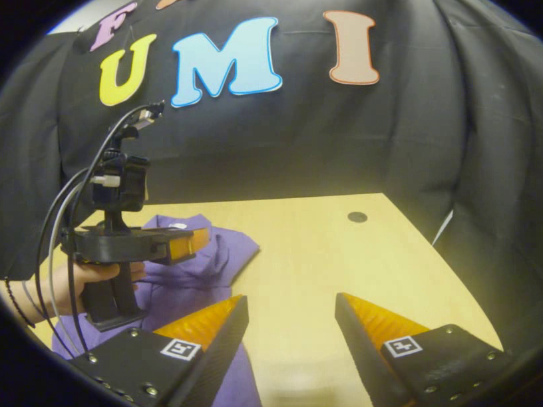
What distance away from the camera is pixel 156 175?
2.179 feet

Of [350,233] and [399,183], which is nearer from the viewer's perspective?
[350,233]

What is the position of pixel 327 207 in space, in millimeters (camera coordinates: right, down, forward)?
(158, 14, 591)

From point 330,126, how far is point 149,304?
65.2cm

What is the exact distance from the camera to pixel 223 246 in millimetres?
427

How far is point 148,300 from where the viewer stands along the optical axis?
311 millimetres

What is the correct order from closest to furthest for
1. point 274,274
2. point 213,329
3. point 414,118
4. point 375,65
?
point 213,329
point 274,274
point 375,65
point 414,118

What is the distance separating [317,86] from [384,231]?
465mm

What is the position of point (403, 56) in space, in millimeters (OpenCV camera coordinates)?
(382, -508, 398)

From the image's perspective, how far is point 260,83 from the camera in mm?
487

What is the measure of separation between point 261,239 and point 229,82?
0.48 m

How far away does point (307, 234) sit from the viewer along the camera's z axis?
48.8 cm

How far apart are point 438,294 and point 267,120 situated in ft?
2.03

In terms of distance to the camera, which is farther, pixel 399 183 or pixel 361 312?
pixel 399 183

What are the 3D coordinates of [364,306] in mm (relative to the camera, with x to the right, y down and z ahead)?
(59, 78, 115)

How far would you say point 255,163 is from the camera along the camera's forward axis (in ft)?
2.03

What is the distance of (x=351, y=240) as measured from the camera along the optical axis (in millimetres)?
446

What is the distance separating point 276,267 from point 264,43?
25.05 inches

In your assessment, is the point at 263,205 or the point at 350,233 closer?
the point at 350,233

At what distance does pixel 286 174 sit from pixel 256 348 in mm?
520

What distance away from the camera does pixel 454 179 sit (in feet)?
1.67

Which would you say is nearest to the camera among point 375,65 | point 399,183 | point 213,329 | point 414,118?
point 213,329

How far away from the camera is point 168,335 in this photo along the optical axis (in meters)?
0.08
